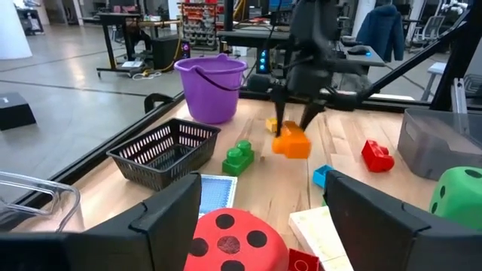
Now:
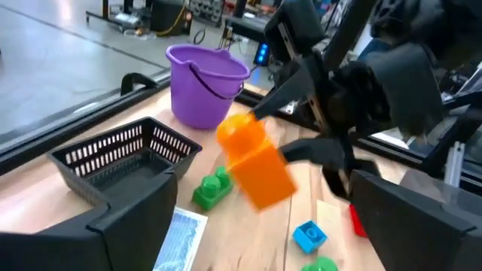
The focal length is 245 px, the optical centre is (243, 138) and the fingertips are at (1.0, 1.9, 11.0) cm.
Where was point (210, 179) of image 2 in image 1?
[232, 150]
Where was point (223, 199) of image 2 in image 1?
[247, 167]
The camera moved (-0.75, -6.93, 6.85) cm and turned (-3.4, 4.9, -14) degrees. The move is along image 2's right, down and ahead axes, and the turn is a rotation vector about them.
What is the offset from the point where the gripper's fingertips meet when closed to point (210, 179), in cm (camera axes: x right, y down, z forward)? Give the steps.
Same point in image 1: (232, 150)
Lens distortion: small
Without the rotation = (232, 150) rotated by (3.4, -4.9, 14) degrees = (210, 130)
Parallax in y = 130 − 179 = -49 px
Pixels from centre = 130 − 138 = -8 px
Depth = (focal length × move down − pixels from centre × move ahead) ÷ parallax = (245 × (-6.93) − (-8) × 6.85) ÷ (-49) = (-1697.85 − (-54.8)) ÷ (-49) = -1643.05 ÷ (-49) = 33.5 cm
Right of the camera = (x − centre x) × depth ÷ focal length = (210 − 243) × 33.5 ÷ 245 = -4.5 cm
Down from the camera = (y − centre y) × depth ÷ focal length = (179 − 138) × 33.5 ÷ 245 = 5.6 cm
From the fingertips = (right, down, depth) − fingertips = (-4.5, 5.6, 33.5) − (1.0, 1.9, 11.0) = (-5.5, 3.7, 22.5) cm
Is that point where the fingertips would close? no
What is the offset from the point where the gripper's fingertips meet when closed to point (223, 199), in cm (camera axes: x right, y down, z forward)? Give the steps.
Same point in image 1: (247, 167)
Lens distortion: small
Without the rotation = (247, 167) rotated by (3.4, -4.9, 14) degrees = (221, 150)
Parallax in y = 150 − 199 = -49 px
Pixels from centre = 150 − 138 = 12 px
Depth = (focal length × move down − pixels from centre × move ahead) ÷ parallax = (245 × (-6.93) − 12 × 6.85) ÷ (-49) = (-1697.85 − 82.2) ÷ (-49) = -1780.05 ÷ (-49) = 36.3 cm
Right of the camera = (x − centre x) × depth ÷ focal length = (223 − 243) × 36.3 ÷ 245 = -3.0 cm
Down from the camera = (y − centre y) × depth ÷ focal length = (199 − 138) × 36.3 ÷ 245 = 9.0 cm
From the fingertips = (right, down, depth) − fingertips = (-3.0, 9.0, 36.3) − (1.0, 1.9, 11.0) = (-4.0, 7.1, 25.3) cm
Is that point where the fingertips would close? no
